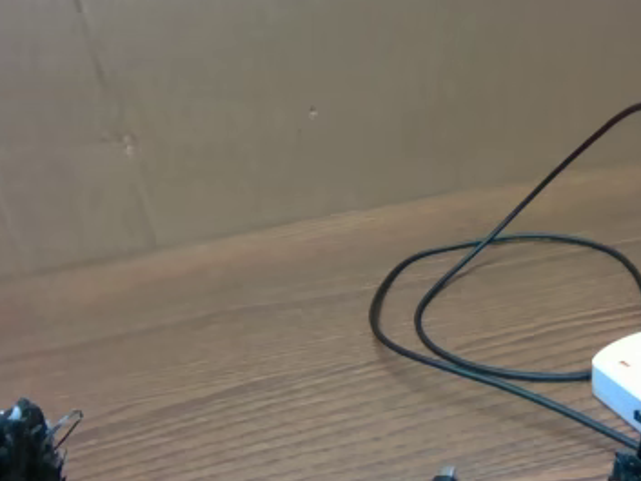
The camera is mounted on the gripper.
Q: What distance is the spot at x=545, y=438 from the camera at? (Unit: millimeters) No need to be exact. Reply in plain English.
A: The spot at x=545, y=438 has a depth from the camera of 316 mm.
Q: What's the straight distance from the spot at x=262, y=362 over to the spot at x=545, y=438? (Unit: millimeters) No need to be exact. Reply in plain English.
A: The straight-line distance between the spot at x=262, y=362 and the spot at x=545, y=438 is 202 mm.
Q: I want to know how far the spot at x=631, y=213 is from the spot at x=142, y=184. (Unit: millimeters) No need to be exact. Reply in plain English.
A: The actual distance between the spot at x=631, y=213 and the spot at x=142, y=184 is close to 480 mm.
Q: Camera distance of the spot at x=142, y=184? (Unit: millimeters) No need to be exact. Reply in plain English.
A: The spot at x=142, y=184 is at a depth of 627 mm.
